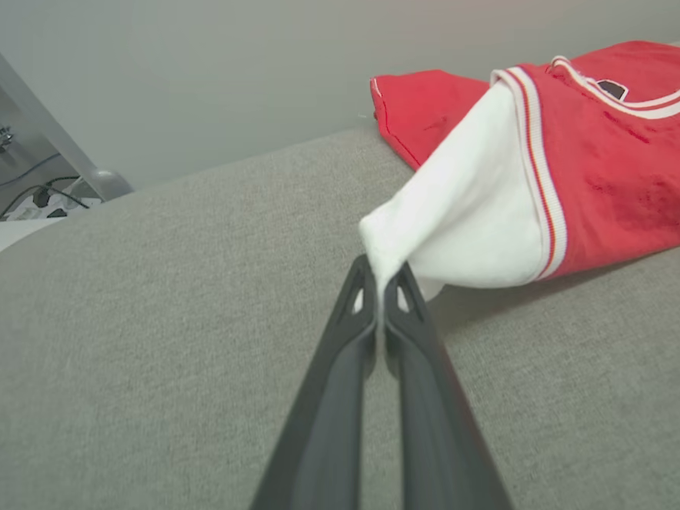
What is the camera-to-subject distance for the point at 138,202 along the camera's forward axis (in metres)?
0.329

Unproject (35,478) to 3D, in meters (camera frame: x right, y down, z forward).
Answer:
(-0.153, 0.112, 0.194)

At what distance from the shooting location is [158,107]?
500mm

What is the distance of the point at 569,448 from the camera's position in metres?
0.156

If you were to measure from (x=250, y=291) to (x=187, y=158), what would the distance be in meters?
0.412

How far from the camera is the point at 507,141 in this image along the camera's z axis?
15.4 cm

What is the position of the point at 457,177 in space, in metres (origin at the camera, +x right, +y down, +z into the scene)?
(0.042, -0.028, 0.131)

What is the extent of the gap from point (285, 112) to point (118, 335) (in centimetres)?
39.6

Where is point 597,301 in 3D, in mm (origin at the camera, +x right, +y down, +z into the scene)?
(136, 25, 189)

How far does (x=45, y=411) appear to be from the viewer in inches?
8.48

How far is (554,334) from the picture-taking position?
183mm

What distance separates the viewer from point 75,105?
1.576 feet

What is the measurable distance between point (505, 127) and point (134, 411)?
0.228m

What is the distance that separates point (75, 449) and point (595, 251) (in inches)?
11.13

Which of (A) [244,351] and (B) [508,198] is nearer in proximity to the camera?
(B) [508,198]

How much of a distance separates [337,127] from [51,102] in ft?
1.203

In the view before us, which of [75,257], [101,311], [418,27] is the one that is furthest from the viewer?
[418,27]

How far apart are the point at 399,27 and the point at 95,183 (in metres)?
0.489

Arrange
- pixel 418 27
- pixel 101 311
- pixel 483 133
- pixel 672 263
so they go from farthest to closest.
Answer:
pixel 418 27 > pixel 101 311 > pixel 672 263 > pixel 483 133

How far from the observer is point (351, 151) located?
31.3cm

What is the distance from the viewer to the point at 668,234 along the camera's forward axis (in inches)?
7.73

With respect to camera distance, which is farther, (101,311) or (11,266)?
(11,266)

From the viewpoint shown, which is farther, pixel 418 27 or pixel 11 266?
pixel 418 27
